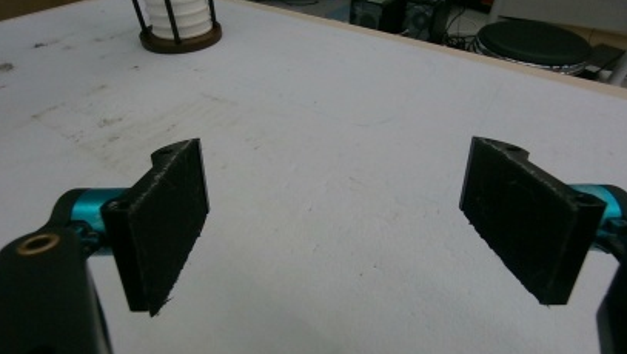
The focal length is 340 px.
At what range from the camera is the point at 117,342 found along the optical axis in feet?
0.54

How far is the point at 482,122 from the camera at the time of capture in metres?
0.31

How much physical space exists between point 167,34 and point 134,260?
428 millimetres

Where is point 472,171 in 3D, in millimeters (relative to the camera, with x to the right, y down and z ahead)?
(50, -2, 106)

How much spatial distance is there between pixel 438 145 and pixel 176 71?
29.6cm

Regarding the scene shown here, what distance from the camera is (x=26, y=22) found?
50.0cm

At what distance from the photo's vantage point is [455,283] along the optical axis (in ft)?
0.63

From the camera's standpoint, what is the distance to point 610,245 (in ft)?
0.24

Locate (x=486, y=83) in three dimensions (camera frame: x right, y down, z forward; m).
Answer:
(0.186, -0.100, 0.361)

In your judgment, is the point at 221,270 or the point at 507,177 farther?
the point at 221,270

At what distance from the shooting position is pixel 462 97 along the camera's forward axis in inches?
13.39

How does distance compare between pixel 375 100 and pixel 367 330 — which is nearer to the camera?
pixel 367 330

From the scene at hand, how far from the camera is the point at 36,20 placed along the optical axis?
1.652ft

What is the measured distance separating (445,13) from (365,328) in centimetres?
193.6

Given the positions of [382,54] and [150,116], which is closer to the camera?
[150,116]

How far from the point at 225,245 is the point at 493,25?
1231mm

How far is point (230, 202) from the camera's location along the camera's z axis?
23.4 cm

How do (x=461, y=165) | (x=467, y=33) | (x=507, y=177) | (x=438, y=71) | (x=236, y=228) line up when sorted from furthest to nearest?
(x=467, y=33)
(x=438, y=71)
(x=461, y=165)
(x=236, y=228)
(x=507, y=177)

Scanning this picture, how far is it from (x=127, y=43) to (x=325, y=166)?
0.36 meters

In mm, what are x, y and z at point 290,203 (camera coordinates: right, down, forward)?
(-16, 19, 234)

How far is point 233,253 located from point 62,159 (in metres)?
0.18

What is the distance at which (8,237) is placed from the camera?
0.21 meters

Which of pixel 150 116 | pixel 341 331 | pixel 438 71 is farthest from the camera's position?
pixel 438 71
